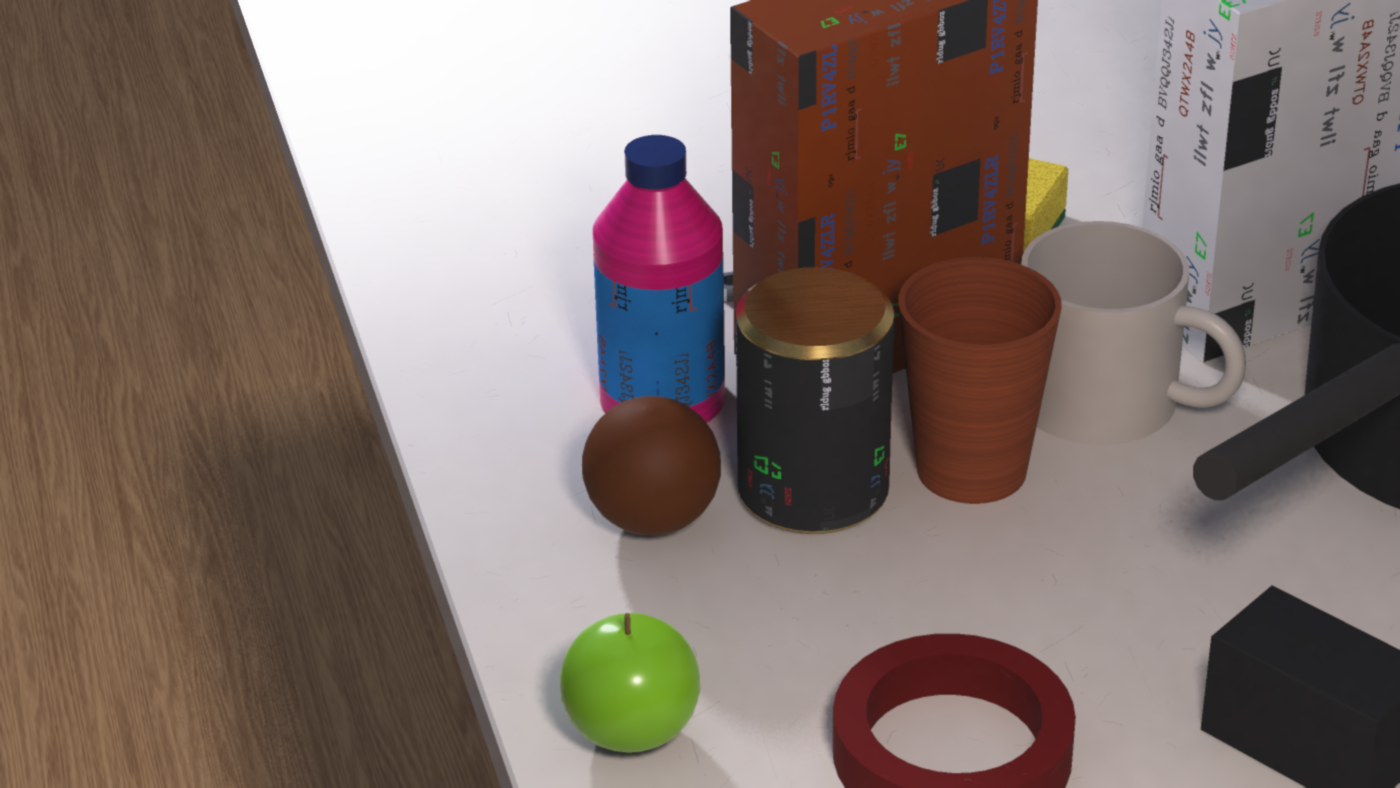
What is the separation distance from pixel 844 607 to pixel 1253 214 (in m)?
0.306

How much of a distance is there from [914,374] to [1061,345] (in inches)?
3.45

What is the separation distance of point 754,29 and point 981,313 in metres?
0.178

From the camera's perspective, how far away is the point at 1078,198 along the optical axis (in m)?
1.627

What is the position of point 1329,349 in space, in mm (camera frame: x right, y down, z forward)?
(304, -21, 1393)

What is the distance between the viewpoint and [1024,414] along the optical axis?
1373mm

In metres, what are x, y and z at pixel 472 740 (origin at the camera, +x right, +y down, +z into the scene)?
(-0.187, 0.284, 2.368)

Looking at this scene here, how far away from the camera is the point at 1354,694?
1.204 metres

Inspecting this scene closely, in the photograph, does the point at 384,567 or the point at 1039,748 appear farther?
the point at 384,567

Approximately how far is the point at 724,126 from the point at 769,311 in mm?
373

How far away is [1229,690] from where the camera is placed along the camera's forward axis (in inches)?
48.97

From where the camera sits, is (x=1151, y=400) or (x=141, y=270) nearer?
(x=1151, y=400)

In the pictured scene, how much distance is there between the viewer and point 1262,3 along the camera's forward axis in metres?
1.383

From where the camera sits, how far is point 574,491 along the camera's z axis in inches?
55.74

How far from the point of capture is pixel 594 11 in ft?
5.958

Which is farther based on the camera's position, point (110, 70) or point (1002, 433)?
point (110, 70)

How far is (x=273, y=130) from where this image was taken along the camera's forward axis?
3171 mm
